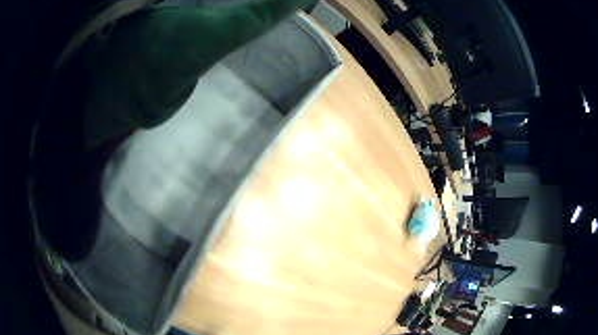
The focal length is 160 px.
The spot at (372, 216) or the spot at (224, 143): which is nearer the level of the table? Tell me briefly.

Of the spot at (372, 216) and the spot at (224, 143), the spot at (372, 216) is lower.

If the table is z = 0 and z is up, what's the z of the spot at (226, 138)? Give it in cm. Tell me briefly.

Measured up from the table, the spot at (226, 138) is at 2.2 centimeters.

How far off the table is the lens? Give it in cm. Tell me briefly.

The camera is 26.8 centimeters above the table.

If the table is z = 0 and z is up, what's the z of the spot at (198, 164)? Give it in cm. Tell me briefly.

The spot at (198, 164) is 2.0 centimeters above the table.

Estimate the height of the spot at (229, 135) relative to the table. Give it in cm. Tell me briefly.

The spot at (229, 135) is 2.2 centimeters above the table.

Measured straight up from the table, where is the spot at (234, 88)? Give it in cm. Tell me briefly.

The spot at (234, 88) is 2.2 centimeters above the table.

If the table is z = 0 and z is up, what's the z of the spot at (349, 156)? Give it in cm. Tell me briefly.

Relative to the table, the height of the spot at (349, 156) is 0.0 centimeters.

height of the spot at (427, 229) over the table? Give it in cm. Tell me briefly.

The spot at (427, 229) is 7.2 centimeters above the table.

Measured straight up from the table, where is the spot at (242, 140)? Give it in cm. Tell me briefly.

Measured up from the table, the spot at (242, 140) is at 2.4 centimeters.

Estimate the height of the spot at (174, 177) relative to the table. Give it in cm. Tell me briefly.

The spot at (174, 177) is 2.0 centimeters above the table.

